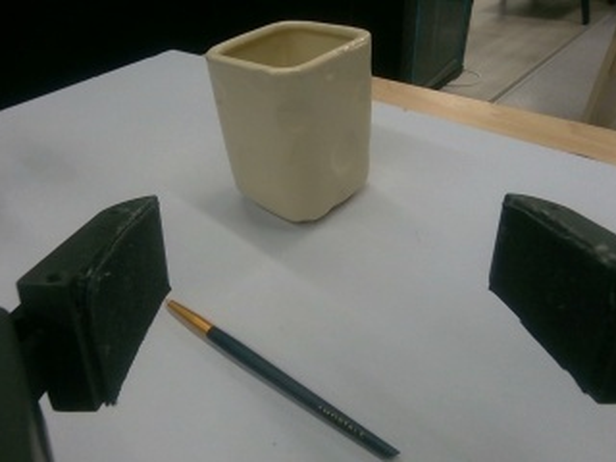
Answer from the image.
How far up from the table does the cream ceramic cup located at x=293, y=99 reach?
10.8 centimeters
